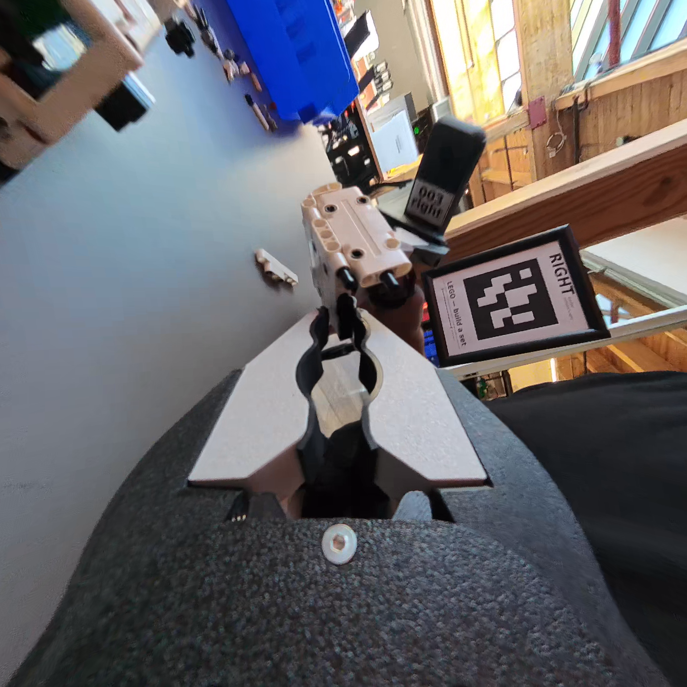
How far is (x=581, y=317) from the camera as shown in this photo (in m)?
0.563

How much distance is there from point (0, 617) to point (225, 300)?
0.147 m

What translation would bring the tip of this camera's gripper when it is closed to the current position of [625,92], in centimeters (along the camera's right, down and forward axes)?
(308.5, -272.6, 299.9)

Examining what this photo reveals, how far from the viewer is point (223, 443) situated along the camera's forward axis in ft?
0.234

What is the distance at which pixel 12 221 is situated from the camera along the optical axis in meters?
0.097

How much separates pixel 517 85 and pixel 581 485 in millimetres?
6642

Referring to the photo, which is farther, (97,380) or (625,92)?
(625,92)

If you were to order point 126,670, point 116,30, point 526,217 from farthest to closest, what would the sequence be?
point 526,217
point 116,30
point 126,670

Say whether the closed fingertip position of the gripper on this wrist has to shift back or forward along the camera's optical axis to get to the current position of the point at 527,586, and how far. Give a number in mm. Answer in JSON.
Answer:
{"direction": "back", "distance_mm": 108}

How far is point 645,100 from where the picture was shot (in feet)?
9.712

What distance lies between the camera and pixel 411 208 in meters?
0.282

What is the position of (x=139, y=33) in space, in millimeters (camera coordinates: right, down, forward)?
(-60, -91, 85)

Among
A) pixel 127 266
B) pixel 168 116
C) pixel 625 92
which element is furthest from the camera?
pixel 625 92

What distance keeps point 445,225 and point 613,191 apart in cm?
71.5

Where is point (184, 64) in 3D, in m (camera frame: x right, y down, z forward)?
(-0.119, -0.209, 0.215)

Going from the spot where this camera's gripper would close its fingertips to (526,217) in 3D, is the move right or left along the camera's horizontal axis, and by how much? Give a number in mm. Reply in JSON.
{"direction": "right", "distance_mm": 464}

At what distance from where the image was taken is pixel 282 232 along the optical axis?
0.291m

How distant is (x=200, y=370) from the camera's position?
0.490 ft

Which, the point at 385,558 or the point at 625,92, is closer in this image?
the point at 385,558

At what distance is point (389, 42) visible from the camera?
476.6 cm

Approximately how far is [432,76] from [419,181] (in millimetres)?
6608

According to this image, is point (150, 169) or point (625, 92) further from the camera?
point (625, 92)

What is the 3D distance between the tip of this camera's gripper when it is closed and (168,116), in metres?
0.174

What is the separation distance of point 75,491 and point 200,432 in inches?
2.22

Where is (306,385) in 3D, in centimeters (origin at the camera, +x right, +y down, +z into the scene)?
(-1.3, 1.4, 9.8)

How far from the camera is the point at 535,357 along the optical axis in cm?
217.5

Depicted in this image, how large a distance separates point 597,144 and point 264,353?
5.566 meters
